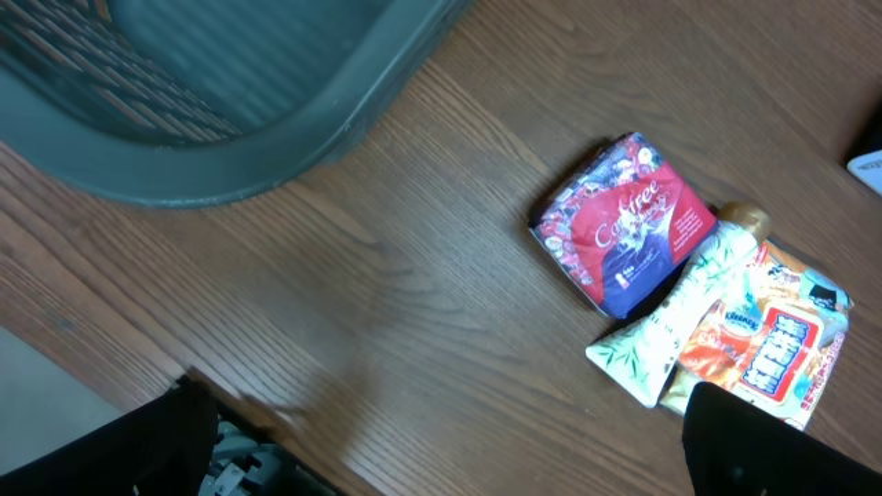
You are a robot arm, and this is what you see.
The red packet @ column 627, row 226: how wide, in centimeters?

13.0 centimeters

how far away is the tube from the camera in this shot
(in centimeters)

40.6 centimeters

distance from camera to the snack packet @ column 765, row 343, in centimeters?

42.6 centimeters

